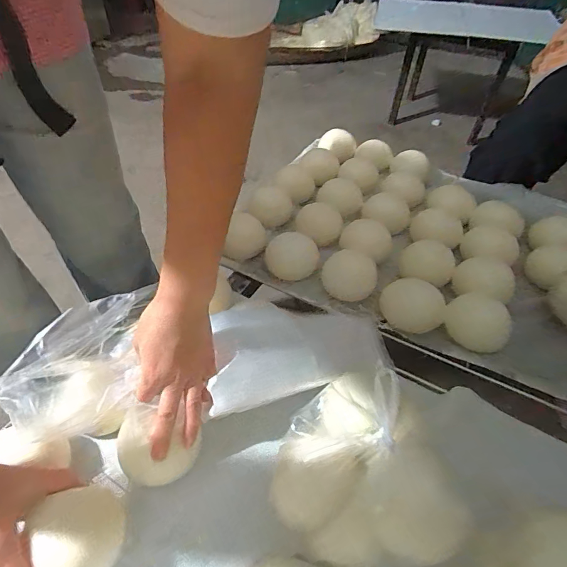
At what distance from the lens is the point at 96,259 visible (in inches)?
21.08

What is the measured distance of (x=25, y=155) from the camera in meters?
0.453

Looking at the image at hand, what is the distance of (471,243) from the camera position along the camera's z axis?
2.366 feet

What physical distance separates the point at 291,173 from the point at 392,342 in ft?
1.359

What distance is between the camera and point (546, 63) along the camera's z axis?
1.079 metres

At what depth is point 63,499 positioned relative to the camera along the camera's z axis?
13.41 inches

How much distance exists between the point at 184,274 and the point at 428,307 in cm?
39.8

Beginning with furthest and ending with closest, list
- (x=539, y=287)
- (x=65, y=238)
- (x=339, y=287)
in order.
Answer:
(x=539, y=287) → (x=339, y=287) → (x=65, y=238)

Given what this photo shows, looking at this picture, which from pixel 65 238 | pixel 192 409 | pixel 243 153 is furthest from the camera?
pixel 65 238

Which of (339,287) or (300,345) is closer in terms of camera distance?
(300,345)

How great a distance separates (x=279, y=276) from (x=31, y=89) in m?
0.411

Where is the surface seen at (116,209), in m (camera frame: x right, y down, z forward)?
(-0.240, -0.107, 0.536)

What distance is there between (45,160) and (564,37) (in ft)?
4.335

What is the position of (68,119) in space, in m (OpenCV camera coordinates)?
(-0.255, -0.194, 0.438)

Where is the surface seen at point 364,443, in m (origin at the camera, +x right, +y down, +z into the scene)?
(0.073, 0.143, 0.345)

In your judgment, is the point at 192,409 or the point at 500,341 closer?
the point at 192,409

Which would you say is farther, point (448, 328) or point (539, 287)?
point (539, 287)

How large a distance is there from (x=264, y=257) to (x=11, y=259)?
1.200 ft

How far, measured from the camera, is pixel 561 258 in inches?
29.71

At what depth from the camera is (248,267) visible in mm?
665

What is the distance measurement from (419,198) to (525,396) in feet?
1.553

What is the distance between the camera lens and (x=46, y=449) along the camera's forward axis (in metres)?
0.392

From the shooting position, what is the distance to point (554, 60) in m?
1.039
